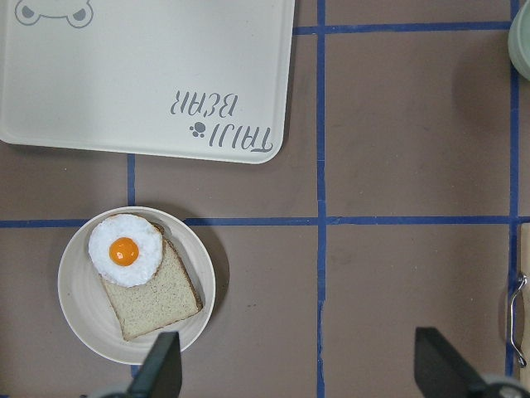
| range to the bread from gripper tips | 36.6 cm |
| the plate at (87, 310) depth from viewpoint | 49.4 cm |
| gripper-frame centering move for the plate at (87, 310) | left: 24.3 cm, then down: 12.2 cm |
